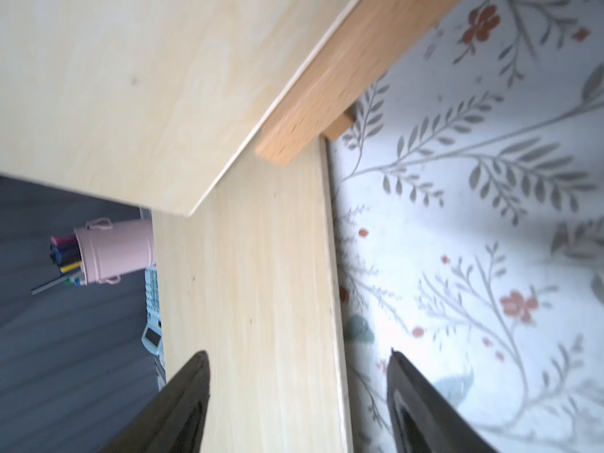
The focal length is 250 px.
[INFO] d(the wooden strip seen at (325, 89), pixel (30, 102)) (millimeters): 136
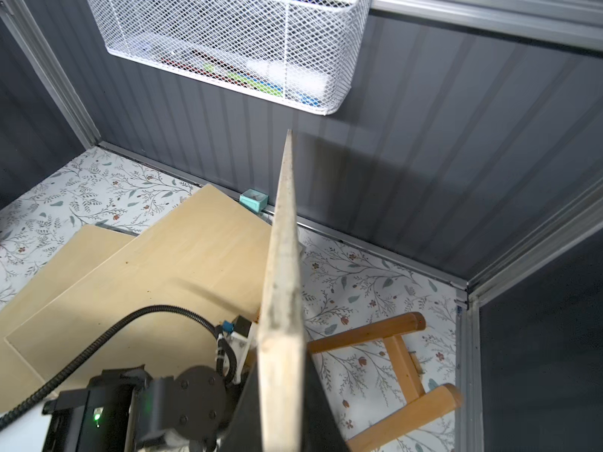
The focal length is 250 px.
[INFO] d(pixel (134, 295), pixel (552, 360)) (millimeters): 671
